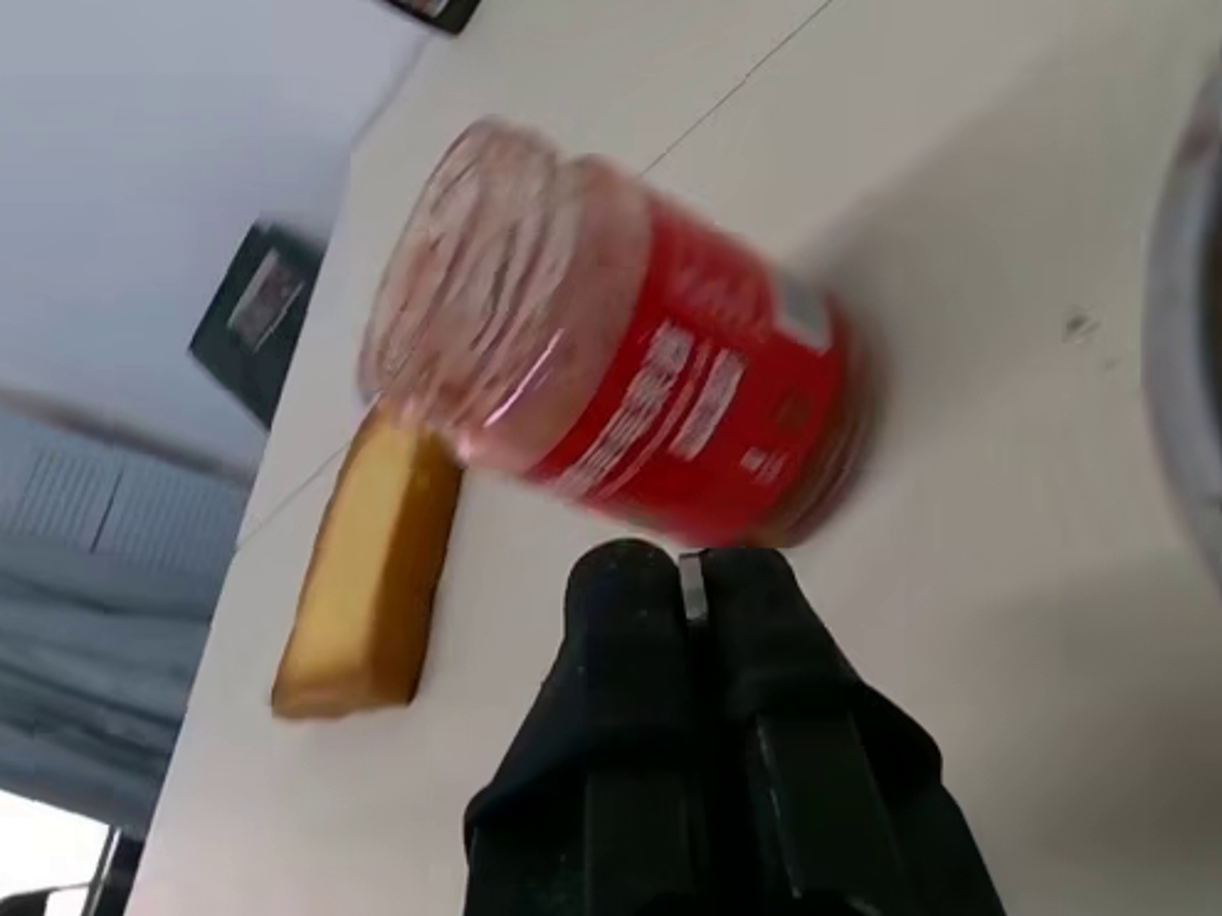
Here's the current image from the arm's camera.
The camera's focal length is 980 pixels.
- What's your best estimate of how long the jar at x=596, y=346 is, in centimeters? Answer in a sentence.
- The maximum extent of the jar at x=596, y=346 is roughly 9.3 cm.
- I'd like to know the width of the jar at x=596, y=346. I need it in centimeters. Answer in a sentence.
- To fit around the jar at x=596, y=346, the fingers should spread 5.2 cm.
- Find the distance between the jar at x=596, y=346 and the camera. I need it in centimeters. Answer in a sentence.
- The photo places the jar at x=596, y=346 at a depth of 15.2 cm.
